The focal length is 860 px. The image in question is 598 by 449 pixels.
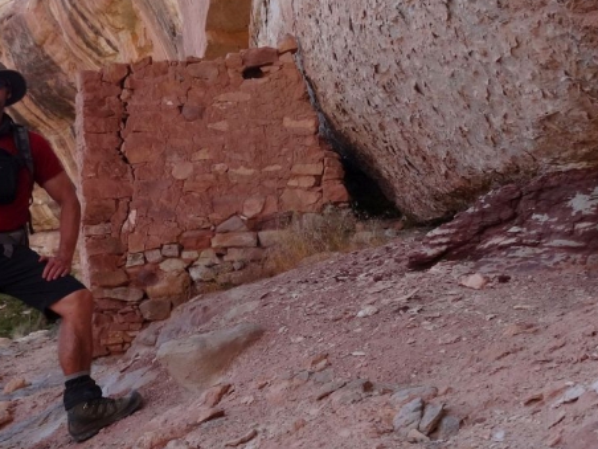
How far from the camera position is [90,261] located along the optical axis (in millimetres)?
4965

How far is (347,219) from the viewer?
5.14 meters

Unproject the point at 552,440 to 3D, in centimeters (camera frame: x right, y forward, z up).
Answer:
(50, 174, -43)

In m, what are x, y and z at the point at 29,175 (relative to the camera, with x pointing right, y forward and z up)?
(-1.07, 3.36, 0.19)

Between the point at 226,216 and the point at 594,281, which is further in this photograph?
the point at 226,216

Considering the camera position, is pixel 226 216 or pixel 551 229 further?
pixel 226 216

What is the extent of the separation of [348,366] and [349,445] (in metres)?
0.81

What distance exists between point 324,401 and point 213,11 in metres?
5.31

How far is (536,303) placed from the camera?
314cm

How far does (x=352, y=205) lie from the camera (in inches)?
212

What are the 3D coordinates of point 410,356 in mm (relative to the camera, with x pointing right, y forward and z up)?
(360, 2800, -429)

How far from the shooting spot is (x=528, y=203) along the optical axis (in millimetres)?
3922

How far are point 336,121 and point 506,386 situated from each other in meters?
3.35

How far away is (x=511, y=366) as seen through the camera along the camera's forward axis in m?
2.30

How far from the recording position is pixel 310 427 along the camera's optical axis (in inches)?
90.0

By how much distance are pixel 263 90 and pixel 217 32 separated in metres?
2.43

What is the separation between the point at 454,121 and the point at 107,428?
2097mm

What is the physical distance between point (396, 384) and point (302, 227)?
259 cm

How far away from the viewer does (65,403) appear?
3.23 meters

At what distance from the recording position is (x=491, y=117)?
3770mm

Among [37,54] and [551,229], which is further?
[37,54]

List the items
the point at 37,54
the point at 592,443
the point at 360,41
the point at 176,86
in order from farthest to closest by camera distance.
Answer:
the point at 37,54
the point at 176,86
the point at 360,41
the point at 592,443

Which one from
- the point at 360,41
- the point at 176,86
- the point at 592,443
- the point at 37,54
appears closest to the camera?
the point at 592,443
